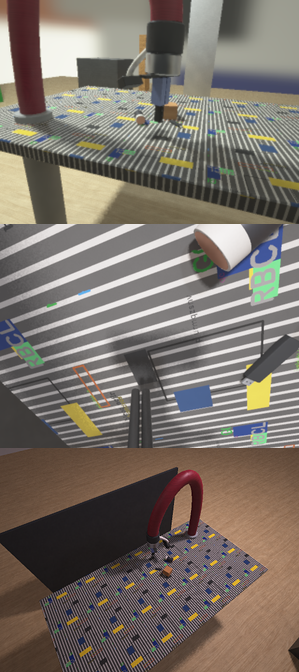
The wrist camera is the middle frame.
the plug at pixel (271, 360) depth from viewpoint: 0.121 metres
the point at (119, 441) depth estimate: 0.184 metres
the point at (111, 393) vs the point at (125, 242) nearer: the point at (125, 242)
